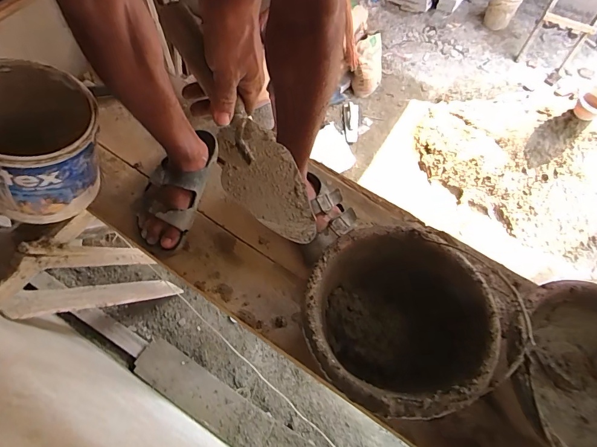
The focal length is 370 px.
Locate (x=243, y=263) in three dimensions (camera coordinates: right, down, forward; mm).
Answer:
(-100, 72, 678)

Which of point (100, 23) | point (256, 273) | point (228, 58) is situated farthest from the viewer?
point (256, 273)

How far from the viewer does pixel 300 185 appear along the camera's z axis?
43.8 cm

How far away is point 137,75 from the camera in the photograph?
0.488m

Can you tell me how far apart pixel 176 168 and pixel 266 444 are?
6.543 feet

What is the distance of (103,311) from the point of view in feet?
8.265

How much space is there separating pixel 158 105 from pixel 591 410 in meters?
0.737

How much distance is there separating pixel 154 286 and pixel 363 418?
1.531 m

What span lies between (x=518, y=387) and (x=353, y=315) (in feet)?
0.734

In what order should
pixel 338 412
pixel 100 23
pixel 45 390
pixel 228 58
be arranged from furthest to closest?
pixel 338 412
pixel 45 390
pixel 100 23
pixel 228 58

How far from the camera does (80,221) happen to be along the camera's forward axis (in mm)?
793

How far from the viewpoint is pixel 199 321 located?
2.553 metres

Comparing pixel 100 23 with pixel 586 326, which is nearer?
pixel 100 23

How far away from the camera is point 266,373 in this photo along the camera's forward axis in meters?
2.402

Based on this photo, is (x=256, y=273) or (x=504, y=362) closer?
(x=504, y=362)

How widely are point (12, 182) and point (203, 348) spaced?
2.151 metres

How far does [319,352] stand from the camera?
460 mm

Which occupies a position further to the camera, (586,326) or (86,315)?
(86,315)

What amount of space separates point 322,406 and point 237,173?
2.231 m

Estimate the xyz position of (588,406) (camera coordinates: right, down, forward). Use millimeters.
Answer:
(391, 246, 500)

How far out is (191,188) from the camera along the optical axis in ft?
2.242

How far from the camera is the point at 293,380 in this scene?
238.9 cm

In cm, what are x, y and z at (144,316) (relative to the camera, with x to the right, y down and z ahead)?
(-105.4, 63.6, 254.2)
